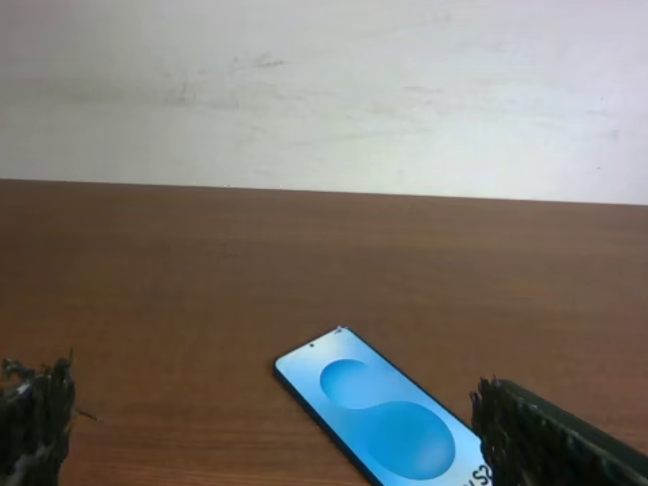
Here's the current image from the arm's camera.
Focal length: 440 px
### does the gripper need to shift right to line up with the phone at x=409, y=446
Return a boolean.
True

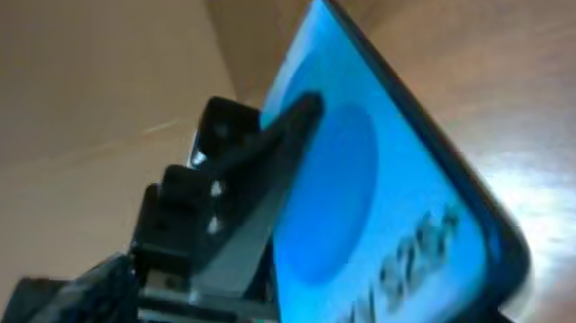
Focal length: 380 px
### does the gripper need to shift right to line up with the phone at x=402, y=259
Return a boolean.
True

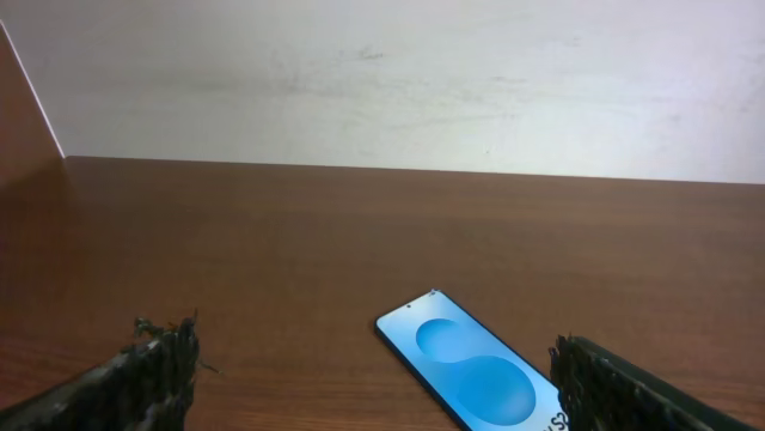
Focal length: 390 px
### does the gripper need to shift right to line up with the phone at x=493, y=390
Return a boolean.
True

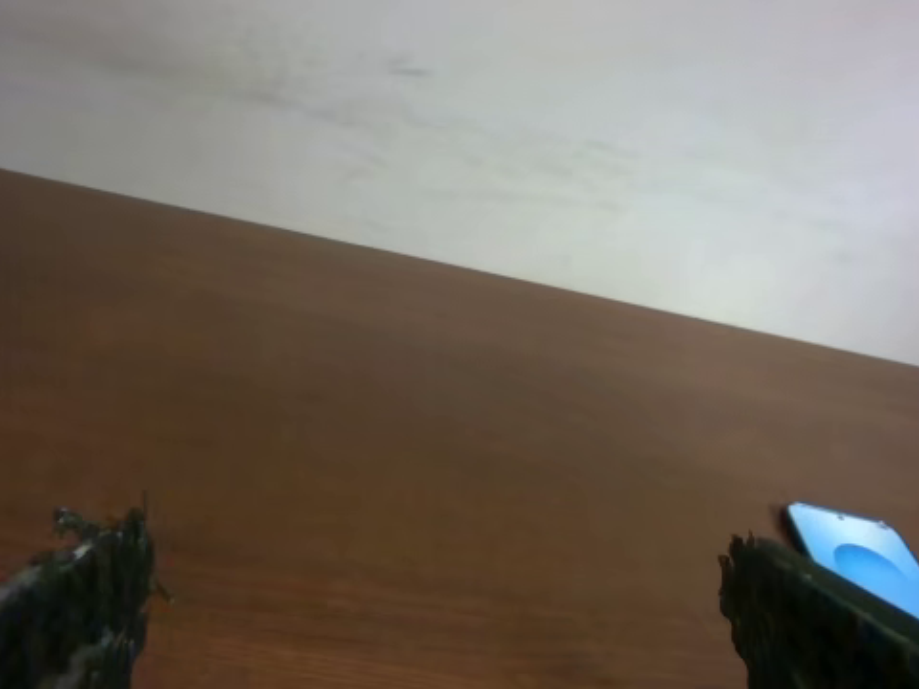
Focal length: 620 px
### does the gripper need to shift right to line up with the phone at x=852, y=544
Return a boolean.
True

